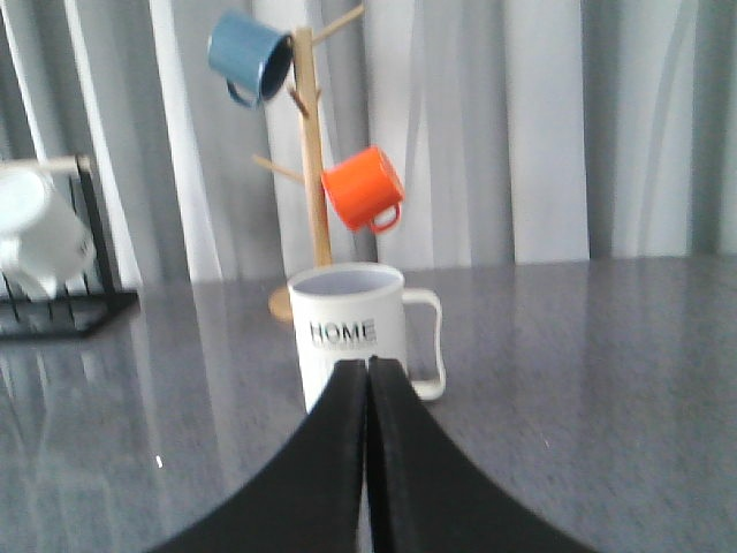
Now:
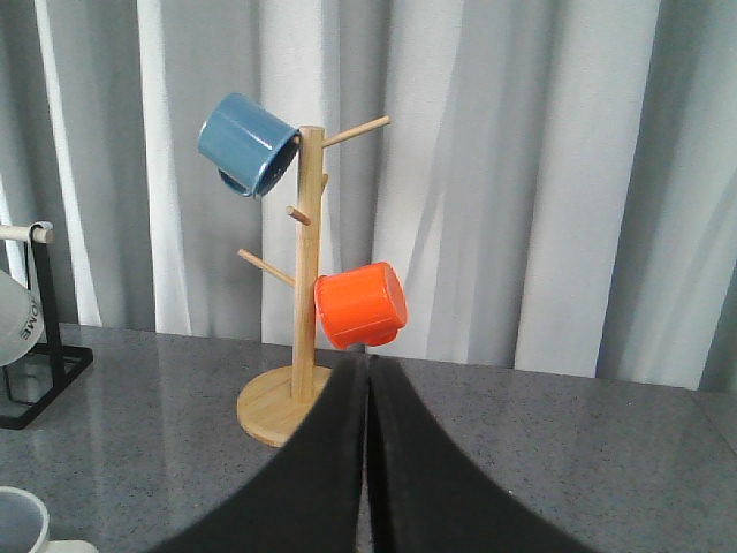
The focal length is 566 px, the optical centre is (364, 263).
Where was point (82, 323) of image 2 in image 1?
[124, 282]
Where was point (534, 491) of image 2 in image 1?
[537, 318]
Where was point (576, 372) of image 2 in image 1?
[572, 257]
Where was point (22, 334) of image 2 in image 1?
[79, 252]
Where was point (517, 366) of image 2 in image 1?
[518, 260]
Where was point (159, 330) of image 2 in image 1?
[193, 277]
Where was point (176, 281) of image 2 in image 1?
[203, 225]
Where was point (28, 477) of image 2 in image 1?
[93, 355]
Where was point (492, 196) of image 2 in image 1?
[469, 101]
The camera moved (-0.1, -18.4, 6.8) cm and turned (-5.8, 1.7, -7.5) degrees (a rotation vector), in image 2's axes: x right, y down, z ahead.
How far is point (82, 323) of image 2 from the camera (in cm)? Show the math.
Match in image 1: (124, 282)
Lens distortion: small
Corrected for the turn = (124, 282) rotated by (5.8, -1.7, 7.5) degrees = (106, 191)
Parallax in y = 191 − 323 = -132 px
Pixels from centre = 191 − 263 = -72 px
Depth = (focal length × move down − pixels from centre × move ahead) / parallax = (566 × (-18.4) − (-72) × 6.8) / (-132) = (-10414.4 − (-489.6)) / (-132) = -9924.8 / (-132) = 75.2 cm
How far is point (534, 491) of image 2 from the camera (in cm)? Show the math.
Match in image 1: (537, 318)
Lens distortion: small
Corrected for the turn = (537, 318) rotated by (5.8, -1.7, 7.5) degrees = (513, 281)
Parallax in y = 281 − 491 = -210 px
Pixels from centre = 281 − 263 = 18 px
Depth = (focal length × move down − pixels from centre × move ahead) / parallax = (566 × (-18.4) − 18 × 6.8) / (-210) = (-10414.4 − 122.4) / (-210) = -10536.8 / (-210) = 50.2 cm
